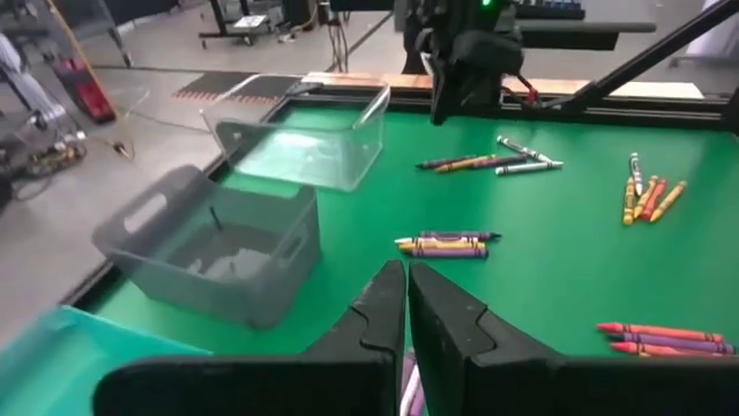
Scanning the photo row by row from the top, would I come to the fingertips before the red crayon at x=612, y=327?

yes

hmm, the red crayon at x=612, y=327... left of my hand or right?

right

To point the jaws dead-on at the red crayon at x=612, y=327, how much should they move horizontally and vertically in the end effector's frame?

right by 196 millimeters and down by 148 millimeters

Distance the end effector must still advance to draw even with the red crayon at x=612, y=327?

about 170 millimeters

